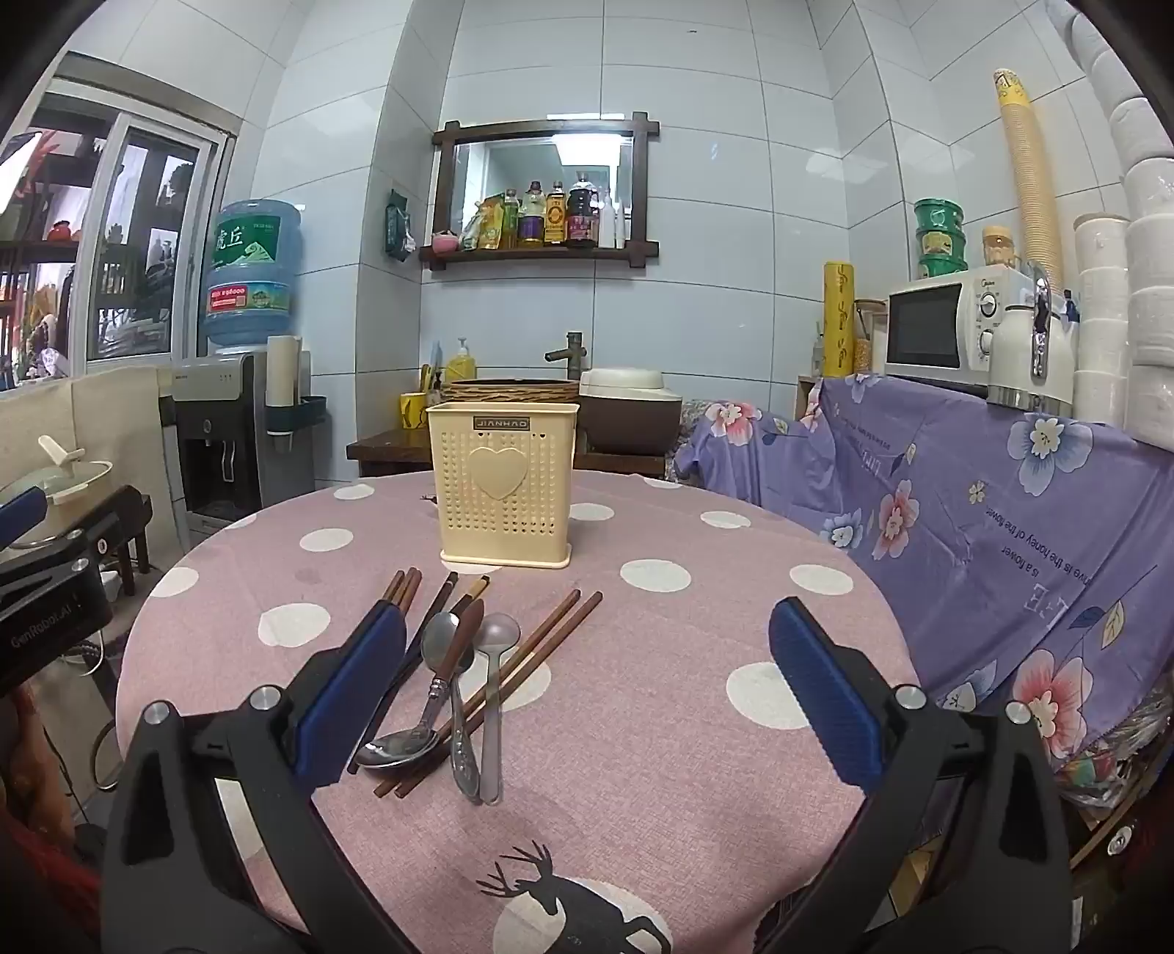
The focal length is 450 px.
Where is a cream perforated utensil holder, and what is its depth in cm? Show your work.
Position in the image: (499, 455)
Edges: (435, 480), (569, 486)
Size in pixels = √((569 - 435)² + (486 - 480)²) = 134 px
Real size ≈ 13.1 cm
Depth = focal length · real size / size in pixels = 450 · 13.1 / 134 = 44.0 cm
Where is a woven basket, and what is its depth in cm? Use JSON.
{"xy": [507, 389], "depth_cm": 101.8}
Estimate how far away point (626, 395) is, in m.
0.94
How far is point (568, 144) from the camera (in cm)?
124.1
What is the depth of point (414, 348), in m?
1.39
